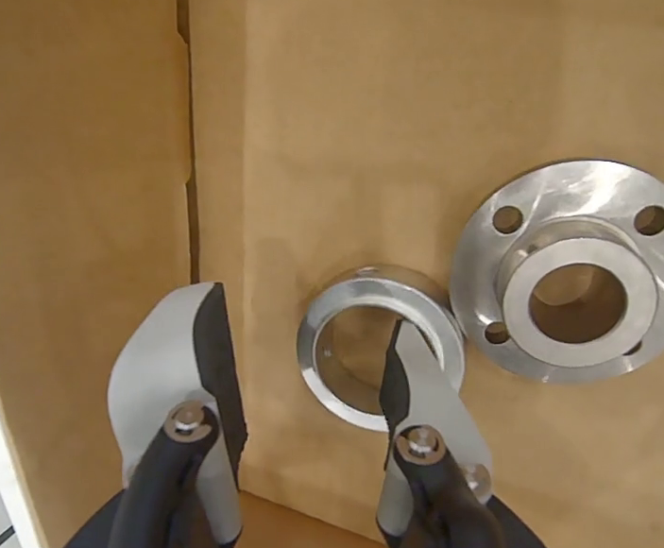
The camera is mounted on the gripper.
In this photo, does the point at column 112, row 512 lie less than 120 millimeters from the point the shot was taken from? yes
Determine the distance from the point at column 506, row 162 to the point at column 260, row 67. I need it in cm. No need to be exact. 7 centimeters
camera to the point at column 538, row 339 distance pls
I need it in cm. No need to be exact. 10 centimeters
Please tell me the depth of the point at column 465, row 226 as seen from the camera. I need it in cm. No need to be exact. 12 centimeters
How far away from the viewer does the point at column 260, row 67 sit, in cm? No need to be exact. 13 centimeters
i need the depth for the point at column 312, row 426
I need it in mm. 157 millimeters
